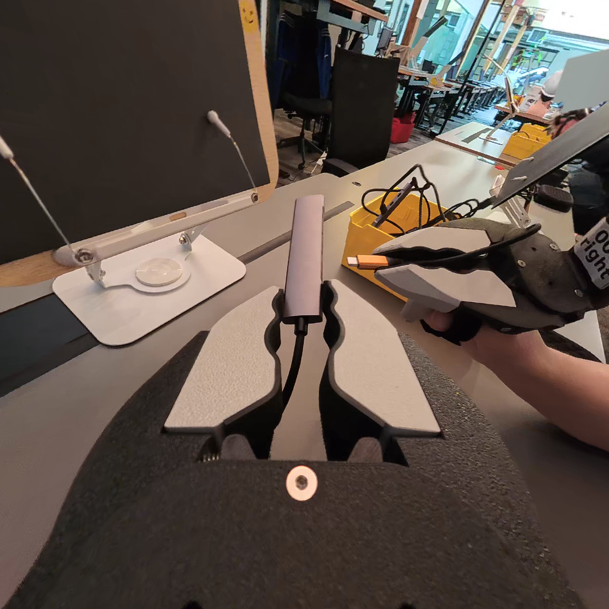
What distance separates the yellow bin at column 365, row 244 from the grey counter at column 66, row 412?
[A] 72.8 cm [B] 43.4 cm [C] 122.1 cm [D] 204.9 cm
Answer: B
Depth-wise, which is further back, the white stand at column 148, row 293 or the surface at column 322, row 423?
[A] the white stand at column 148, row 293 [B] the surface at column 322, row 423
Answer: A
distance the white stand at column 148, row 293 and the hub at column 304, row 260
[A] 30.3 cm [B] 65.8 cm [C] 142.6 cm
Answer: A
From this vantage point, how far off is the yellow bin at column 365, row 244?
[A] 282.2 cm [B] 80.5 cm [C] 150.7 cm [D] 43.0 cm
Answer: D
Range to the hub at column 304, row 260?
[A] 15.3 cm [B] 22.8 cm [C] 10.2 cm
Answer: A
